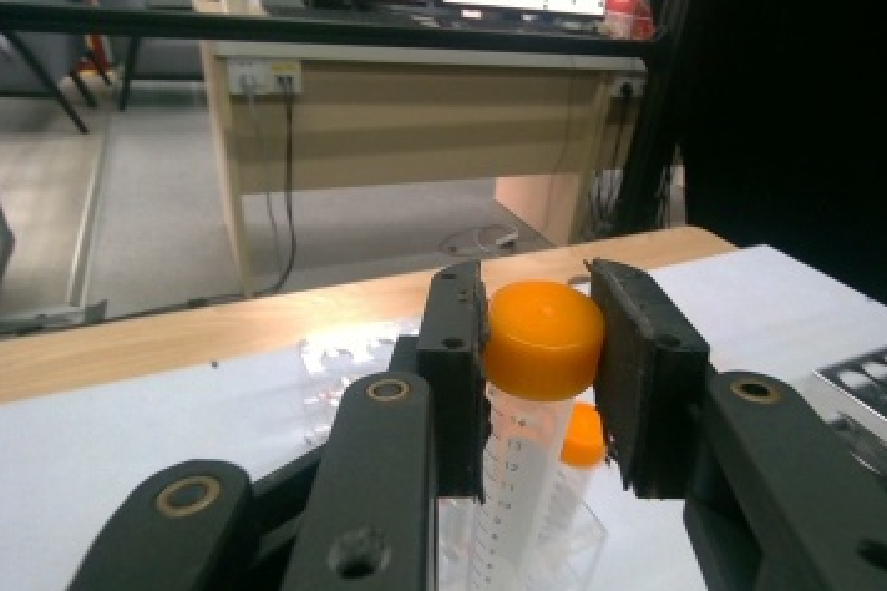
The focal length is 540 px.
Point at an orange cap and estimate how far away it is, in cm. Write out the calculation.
Pixel: (584, 442)
Edge pixels: (583, 405), (583, 467)
Size in the image = 467 - 405 = 62 px
Actual size ≈ 2.0 cm
Depth = focal length · actual size / size in the image = 540 · 2.0 / 62 = 17.4 cm
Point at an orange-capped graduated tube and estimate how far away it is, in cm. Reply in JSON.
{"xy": [544, 317], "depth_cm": 10.1}
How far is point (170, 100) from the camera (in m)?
3.44
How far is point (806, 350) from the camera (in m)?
0.45
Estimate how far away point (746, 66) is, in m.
1.26
